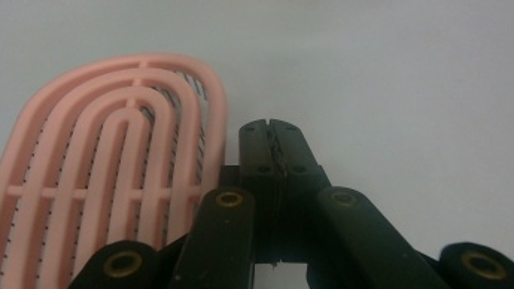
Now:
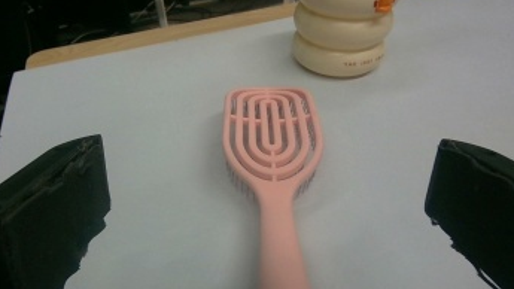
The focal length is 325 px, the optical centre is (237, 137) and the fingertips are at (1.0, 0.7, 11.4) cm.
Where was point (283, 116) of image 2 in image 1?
[143, 181]
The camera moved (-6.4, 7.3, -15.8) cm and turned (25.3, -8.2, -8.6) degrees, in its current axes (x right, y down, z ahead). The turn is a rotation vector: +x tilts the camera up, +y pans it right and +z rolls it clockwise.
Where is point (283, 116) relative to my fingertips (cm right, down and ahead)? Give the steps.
Match in image 1: (143, 181)
Lens distortion: small
With the camera's turn undone = (143, 181) rotated by (-25.3, 8.2, 8.6) degrees = (163, 329)
Parallax in y = 329 - 116 = 213 px
Pixels from centre = 329 - 137 = 192 px
Depth = (focal length × move down - pixels from centre × move ahead) / parallax = (325 × 7.3 - 192 × (-15.8)) / 213 = (2372.5 - (-3033.6)) / 213 = 5406.1 / 213 = 25.4 cm
Right of the camera = (x - centre x) × depth / focal length = (283 - 237) × 25.4 / 325 = 3.6 cm
Down from the camera = (y - centre y) × depth / focal length = (116 - 137) × 25.4 / 325 = -1.6 cm
From the fingertips = (right, down, depth) - fingertips = (3.6, -1.6, 25.4) - (1.0, 0.7, 11.4) = (2.6, -2.3, 14.0) cm
Between the fingers? no
